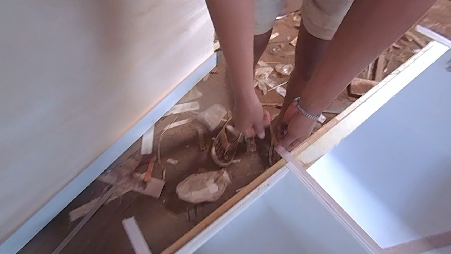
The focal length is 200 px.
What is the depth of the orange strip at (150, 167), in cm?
87.5
